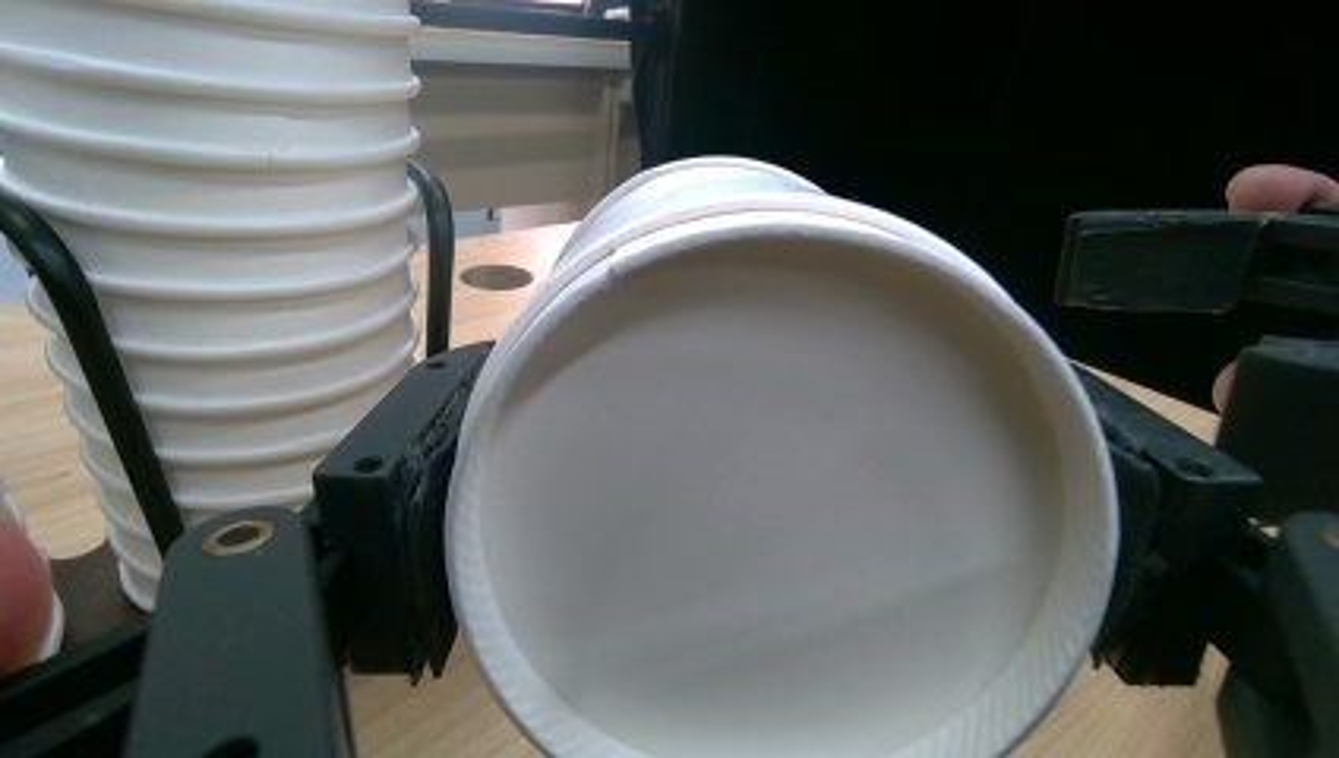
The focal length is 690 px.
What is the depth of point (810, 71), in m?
1.249
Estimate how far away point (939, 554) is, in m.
0.073
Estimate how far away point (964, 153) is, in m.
1.046
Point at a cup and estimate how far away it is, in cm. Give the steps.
Position in the image: (775, 475)
Opposite edges: (459, 457), (1106, 457)
Apparent size = 1106 - 459 = 647 px
True size: about 6.5 cm
Depth = focal length * true size / apparent size = 690 * 6.5 / 647 = 6.9 cm
